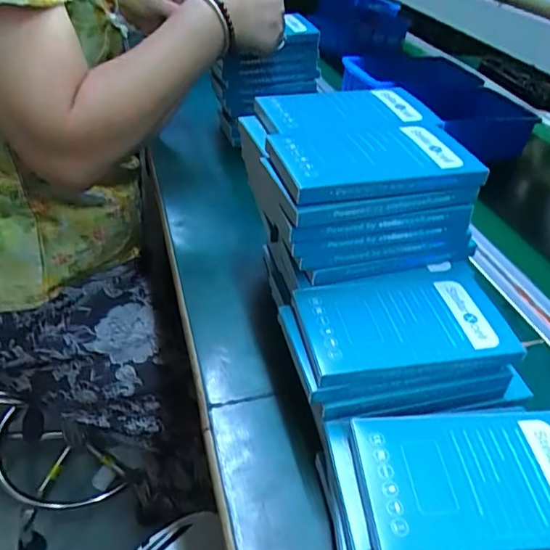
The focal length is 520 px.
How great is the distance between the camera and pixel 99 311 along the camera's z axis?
63.2cm

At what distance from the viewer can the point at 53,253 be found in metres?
0.624

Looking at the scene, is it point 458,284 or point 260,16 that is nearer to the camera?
point 458,284

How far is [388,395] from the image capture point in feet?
1.063

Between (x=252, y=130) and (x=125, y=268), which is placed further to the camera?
(x=125, y=268)

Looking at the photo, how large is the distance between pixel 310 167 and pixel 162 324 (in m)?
0.376

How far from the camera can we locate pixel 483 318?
0.339 meters

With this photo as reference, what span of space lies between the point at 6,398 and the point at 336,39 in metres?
0.863

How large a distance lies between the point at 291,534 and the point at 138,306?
41.8cm

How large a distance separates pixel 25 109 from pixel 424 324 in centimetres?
50.4

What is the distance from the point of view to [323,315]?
335 mm

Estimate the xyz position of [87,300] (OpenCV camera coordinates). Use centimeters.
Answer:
(-23.0, 3.1, 63.7)

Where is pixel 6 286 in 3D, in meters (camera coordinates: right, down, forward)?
(-0.313, 0.014, 0.607)

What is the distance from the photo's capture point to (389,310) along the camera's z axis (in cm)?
34.3

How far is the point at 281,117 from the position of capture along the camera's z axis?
383 mm

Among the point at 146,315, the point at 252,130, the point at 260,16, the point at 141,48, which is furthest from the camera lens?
the point at 146,315

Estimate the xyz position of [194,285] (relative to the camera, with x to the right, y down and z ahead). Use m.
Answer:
(-0.079, 0.010, 0.514)

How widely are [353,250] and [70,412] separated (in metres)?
0.467

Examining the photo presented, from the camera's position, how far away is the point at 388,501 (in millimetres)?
266

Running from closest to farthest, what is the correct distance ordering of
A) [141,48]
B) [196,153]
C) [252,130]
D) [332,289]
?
1. [332,289]
2. [252,130]
3. [141,48]
4. [196,153]

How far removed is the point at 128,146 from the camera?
1.602 feet

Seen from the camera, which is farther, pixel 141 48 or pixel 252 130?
pixel 141 48

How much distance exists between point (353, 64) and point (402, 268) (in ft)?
1.740
